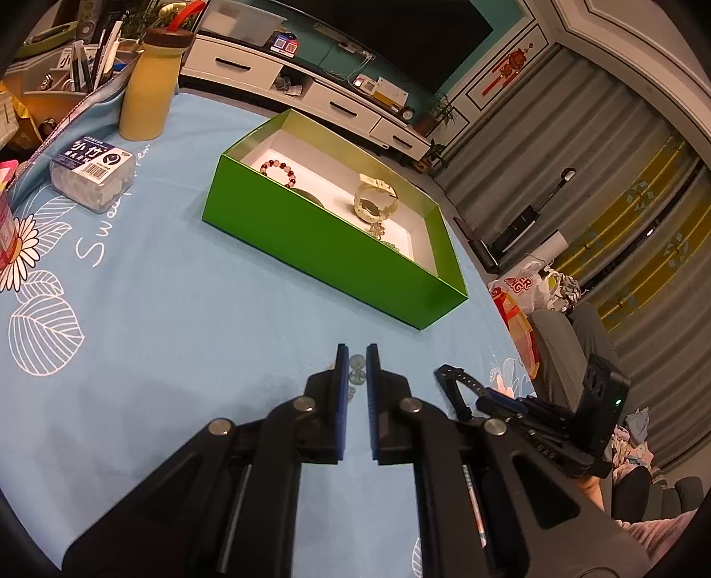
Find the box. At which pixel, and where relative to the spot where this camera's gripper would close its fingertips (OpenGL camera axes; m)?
[311,236], offset (-0.037, 0.073, -0.098)

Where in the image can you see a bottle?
[149, 89]

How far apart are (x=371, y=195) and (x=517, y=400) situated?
326mm

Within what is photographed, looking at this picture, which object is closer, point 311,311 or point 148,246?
point 148,246

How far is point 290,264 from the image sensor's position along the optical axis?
0.25 m

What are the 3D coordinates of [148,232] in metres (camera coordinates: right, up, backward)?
(-0.174, 0.042, -0.179)

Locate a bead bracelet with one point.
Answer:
(280, 171)

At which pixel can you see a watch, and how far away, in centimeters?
(376, 200), 38.6 centimeters

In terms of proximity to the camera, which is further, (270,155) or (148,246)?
(270,155)

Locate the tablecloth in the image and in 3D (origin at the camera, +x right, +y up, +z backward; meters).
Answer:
(178, 311), at (-0.127, -0.022, -0.165)

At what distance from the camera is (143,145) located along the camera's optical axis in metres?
0.22

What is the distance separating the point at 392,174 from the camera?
15.06 inches

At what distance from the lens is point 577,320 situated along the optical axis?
126.7 cm

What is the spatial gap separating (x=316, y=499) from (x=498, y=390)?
0.32 m

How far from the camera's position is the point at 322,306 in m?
0.25

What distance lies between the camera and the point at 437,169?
2662 millimetres

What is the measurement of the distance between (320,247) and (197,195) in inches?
5.54

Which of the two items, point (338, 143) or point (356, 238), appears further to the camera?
point (338, 143)

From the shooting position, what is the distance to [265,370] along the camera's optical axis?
0.18 meters

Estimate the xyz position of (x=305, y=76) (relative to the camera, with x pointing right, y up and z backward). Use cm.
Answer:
(-33.0, 137.0, -142.2)

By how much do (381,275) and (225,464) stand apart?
21.6 centimetres

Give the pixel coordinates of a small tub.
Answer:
(91, 178)

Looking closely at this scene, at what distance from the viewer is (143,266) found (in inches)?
6.42
